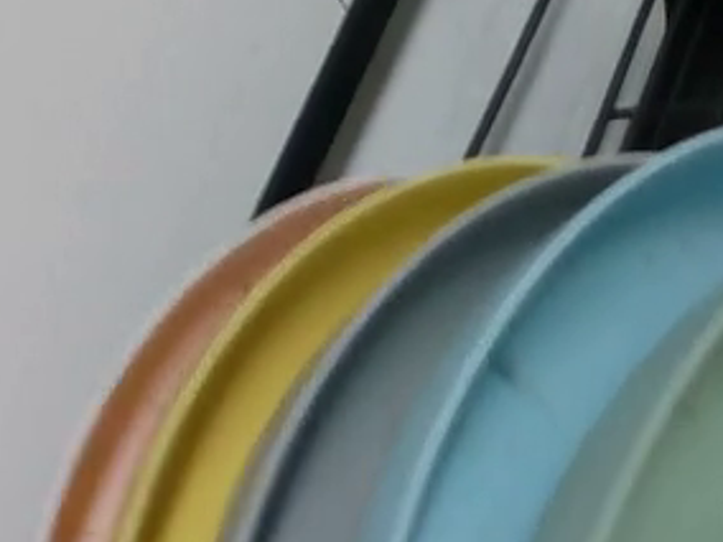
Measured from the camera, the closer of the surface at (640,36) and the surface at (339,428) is the surface at (339,428).
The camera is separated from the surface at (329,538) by 23.3 centimetres.
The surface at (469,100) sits 50.7 centimetres from the camera.
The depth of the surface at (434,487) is 21.6 centimetres.
